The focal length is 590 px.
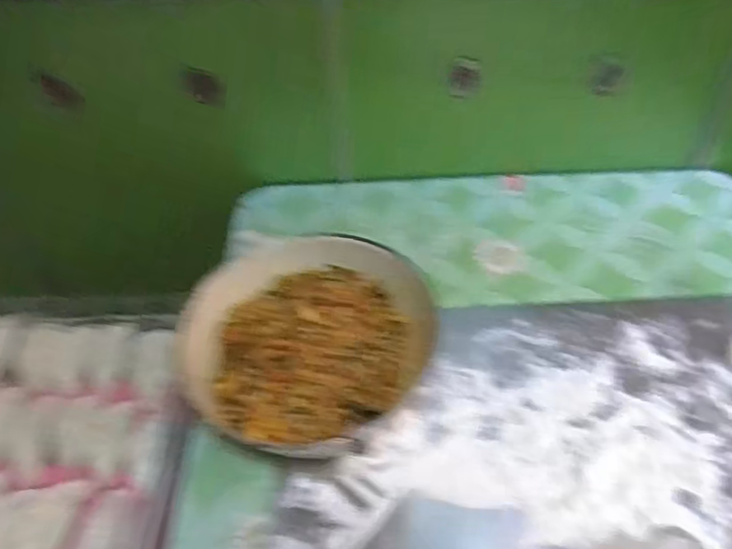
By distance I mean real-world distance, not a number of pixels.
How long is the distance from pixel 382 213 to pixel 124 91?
34.4 cm

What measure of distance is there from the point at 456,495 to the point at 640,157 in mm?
530

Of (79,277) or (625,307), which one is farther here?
(79,277)

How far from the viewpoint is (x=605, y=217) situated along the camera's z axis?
0.665 metres

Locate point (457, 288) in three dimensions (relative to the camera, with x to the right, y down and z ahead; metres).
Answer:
(0.092, 0.014, 0.587)

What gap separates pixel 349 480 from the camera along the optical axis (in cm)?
47.1

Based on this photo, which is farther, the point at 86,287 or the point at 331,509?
the point at 86,287

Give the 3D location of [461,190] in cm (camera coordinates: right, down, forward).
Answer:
(11.4, -9.9, 69.1)

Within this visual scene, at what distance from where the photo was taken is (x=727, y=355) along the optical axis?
1.701 feet

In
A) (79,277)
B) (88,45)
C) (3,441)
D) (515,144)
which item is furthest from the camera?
(515,144)

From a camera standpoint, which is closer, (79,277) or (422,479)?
(422,479)

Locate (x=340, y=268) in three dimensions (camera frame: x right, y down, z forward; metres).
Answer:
(-0.022, -0.006, 0.536)

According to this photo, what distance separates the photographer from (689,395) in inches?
19.64

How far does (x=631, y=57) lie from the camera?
718mm

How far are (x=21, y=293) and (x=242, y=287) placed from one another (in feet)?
1.120

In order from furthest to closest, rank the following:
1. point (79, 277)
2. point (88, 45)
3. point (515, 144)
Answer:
point (515, 144) → point (79, 277) → point (88, 45)

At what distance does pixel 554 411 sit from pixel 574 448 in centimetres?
3.5

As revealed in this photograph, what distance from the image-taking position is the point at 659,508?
436 mm

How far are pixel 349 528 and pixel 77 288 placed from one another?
0.491 m

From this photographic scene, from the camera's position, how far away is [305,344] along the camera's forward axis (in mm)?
493

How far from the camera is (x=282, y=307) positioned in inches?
20.01

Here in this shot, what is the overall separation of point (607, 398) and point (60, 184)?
2.094ft

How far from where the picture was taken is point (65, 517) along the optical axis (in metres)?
0.492
